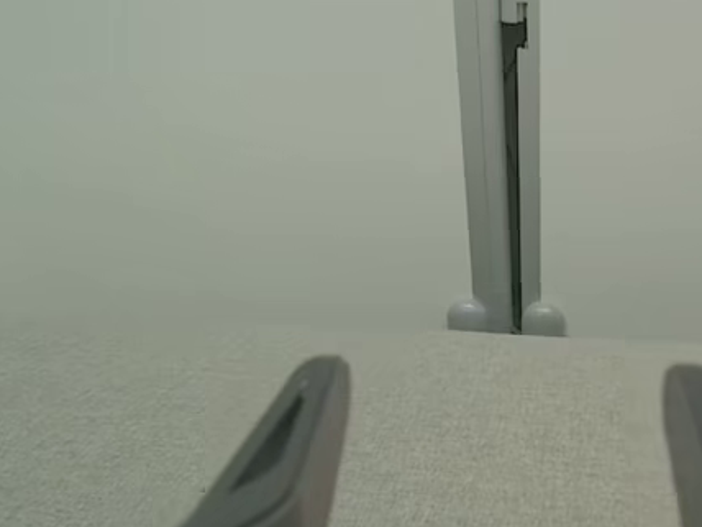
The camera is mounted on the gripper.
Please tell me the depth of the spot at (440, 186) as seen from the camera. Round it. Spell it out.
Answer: seventy-one centimetres
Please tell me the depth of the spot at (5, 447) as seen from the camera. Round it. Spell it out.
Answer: thirty-eight centimetres
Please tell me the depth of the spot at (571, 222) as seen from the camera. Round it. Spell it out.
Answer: sixty-nine centimetres
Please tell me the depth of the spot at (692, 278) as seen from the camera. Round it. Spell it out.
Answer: sixty-six centimetres
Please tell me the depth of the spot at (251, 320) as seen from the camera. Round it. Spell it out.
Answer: eighty-four centimetres
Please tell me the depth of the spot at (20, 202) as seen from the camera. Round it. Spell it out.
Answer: eighty-eight centimetres
